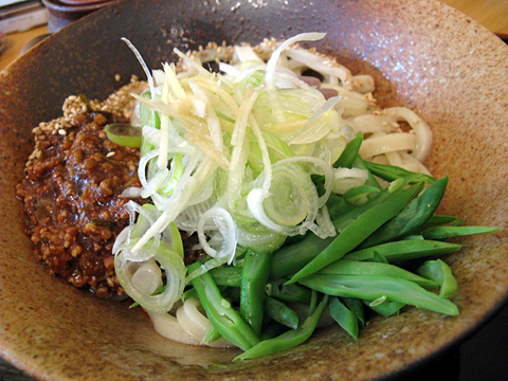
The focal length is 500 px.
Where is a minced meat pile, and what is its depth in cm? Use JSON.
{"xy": [84, 191], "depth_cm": 18.9}
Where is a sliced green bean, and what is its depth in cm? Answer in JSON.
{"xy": [380, 291], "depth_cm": 14.4}
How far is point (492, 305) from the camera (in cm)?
13.0
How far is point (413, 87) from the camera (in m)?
0.23
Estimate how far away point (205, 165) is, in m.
0.16
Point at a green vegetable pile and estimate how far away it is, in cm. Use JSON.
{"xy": [341, 267], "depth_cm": 15.5}
